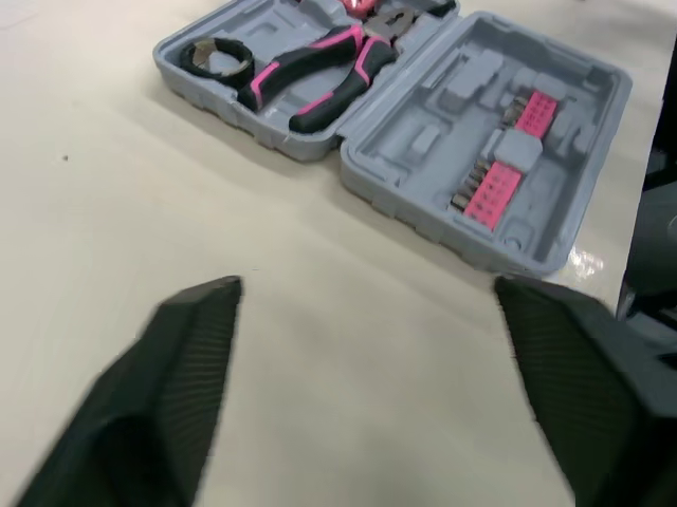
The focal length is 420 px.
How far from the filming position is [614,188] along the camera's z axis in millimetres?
243

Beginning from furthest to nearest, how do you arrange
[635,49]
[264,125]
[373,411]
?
[635,49]
[264,125]
[373,411]

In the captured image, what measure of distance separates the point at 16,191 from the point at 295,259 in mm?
138

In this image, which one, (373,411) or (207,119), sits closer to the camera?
(373,411)

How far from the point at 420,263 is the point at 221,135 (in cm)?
12.8

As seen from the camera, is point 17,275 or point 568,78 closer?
point 17,275

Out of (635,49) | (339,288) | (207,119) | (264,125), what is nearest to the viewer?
(339,288)

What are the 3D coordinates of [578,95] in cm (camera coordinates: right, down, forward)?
(15.9, -10.4, 27.4)

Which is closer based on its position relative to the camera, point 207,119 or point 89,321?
point 89,321

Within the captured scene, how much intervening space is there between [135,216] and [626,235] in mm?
254

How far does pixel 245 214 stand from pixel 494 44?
225 mm

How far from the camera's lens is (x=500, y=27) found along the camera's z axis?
292 millimetres

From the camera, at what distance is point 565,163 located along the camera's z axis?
23.7 cm

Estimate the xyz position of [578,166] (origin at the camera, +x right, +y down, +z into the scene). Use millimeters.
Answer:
(136, -49, 236)

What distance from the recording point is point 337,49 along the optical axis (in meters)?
0.256

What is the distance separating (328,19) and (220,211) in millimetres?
163

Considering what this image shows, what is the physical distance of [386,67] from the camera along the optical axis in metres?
0.255

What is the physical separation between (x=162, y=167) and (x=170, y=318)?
16.3 cm

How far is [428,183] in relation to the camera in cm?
21.6

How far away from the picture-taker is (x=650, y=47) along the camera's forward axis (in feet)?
1.115

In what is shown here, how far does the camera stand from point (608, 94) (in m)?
0.275

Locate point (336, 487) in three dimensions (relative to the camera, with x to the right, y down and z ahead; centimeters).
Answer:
(-0.1, 8.3, 14.6)

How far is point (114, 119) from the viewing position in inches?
9.00
